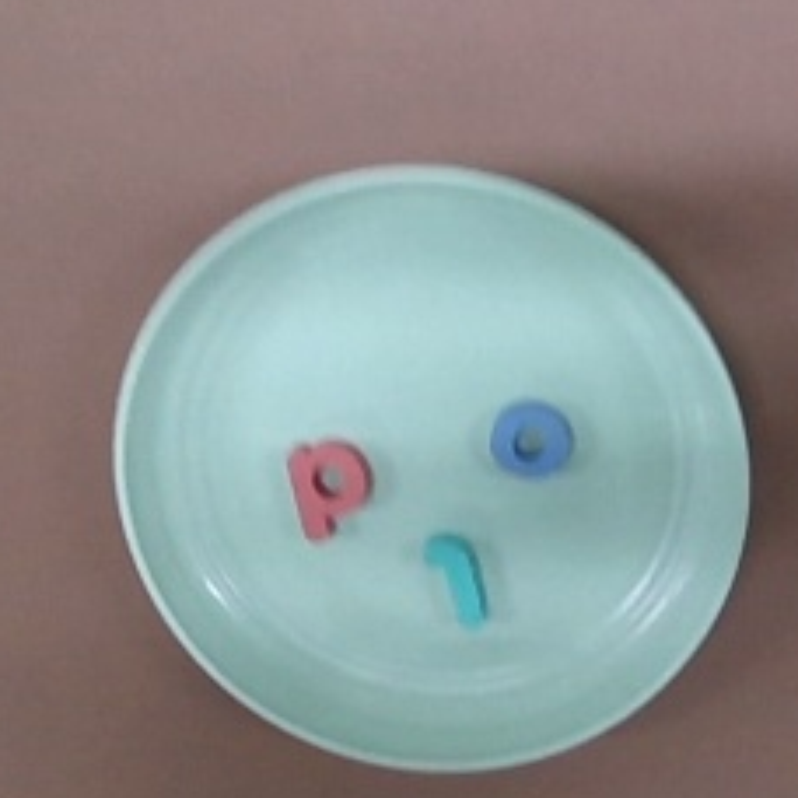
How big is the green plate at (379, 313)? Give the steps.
Real size ≈ 19.5 cm
Edges: (117, 469), (747, 469)
Apparent size = 747 − 117 = 630 px
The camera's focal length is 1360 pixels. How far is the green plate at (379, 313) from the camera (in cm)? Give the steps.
Depth = focal length × real size ÷ apparent size = 1360 × 19.5 ÷ 630 = 42.1 cm
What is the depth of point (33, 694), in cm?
47.3
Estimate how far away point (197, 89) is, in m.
0.418
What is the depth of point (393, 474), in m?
0.441
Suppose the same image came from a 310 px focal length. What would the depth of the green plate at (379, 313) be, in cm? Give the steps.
Depth = focal length × real size ÷ apparent size = 310 × 19.5 ÷ 630 = 9.6 cm
